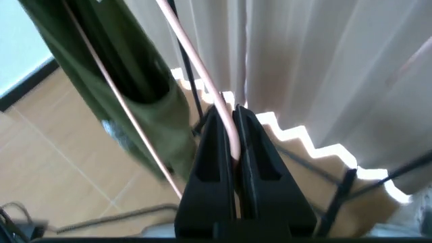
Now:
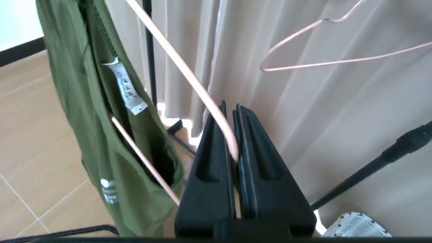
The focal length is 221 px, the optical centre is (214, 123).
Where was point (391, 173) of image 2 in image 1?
out of view
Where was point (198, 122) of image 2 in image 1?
[240, 93]
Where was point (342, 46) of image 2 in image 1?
out of view
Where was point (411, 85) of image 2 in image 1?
out of view
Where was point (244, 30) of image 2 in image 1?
out of view
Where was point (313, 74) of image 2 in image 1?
[377, 19]
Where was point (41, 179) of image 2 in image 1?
[107, 168]
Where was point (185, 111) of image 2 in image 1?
[225, 84]
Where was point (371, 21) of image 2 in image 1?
out of view
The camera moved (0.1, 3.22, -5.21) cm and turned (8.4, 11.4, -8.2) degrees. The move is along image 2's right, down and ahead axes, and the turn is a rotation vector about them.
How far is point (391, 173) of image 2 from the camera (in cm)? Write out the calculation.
In image 1: out of view, so can't triangulate
Estimated depth ≈ 72.1 cm
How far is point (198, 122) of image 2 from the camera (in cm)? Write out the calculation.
In image 1: (240, 93)
Lens distortion: small
Corrected for the turn = (240, 93) rotated by (-8.4, -11.4, 8.2) degrees = (198, 126)
Parallax in y = 126 − 122 = 4 px, too small to triangulate
Estimated depth ≈ 113.9 cm
